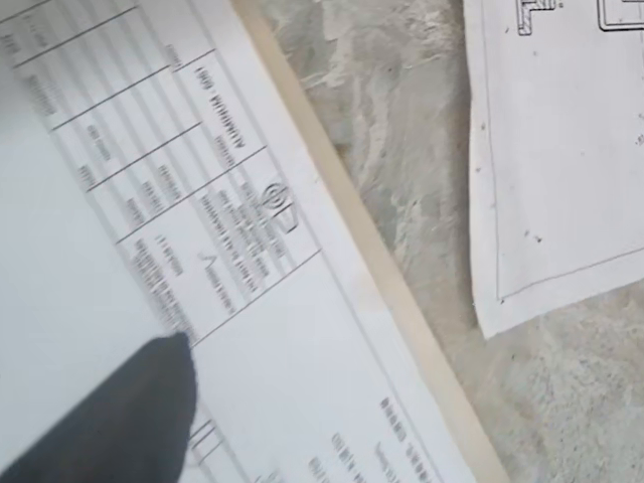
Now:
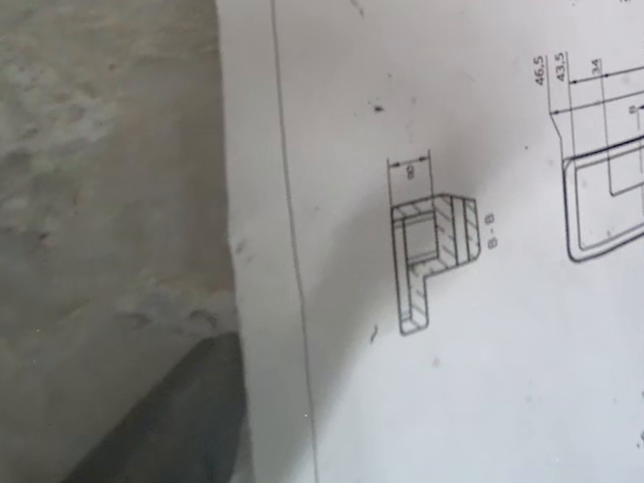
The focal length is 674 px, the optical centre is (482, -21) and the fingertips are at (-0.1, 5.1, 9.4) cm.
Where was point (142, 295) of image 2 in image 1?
out of view
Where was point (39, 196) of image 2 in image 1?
out of view
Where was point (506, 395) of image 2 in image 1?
[568, 84]
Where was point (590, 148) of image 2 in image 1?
out of view
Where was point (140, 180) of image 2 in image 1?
out of view
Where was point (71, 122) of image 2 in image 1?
out of view
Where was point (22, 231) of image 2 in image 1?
out of view
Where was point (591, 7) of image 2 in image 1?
out of view
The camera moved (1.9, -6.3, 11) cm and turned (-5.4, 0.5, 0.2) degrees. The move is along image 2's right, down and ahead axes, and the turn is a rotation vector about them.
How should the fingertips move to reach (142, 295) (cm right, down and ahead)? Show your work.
Same point in image 1: out of view, so can't triangulate
Depth by eye ≈ 9.1 cm
Right of the camera ≈ -4.6 cm
Down from the camera ≈ 4.0 cm
Offset = (right, down, depth) - fingertips = (-4.6, 4.0, 9.1) - (-0.1, 5.1, 9.4) = (-4.5, -1.1, -0.3) cm
Between the fingers? maybe
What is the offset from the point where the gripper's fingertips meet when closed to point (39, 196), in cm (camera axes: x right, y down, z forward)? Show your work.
Same point in image 1: out of view, so can't triangulate
Depth by eye ≈ 8.5 cm
Right of the camera ≈ -5.6 cm
Down from the camera ≈ 2.5 cm
Offset = (right, down, depth) - fingertips = (-5.6, 2.5, 8.5) - (-0.1, 5.1, 9.4) = (-5.5, -2.6, -0.9) cm
Between the fingers? no
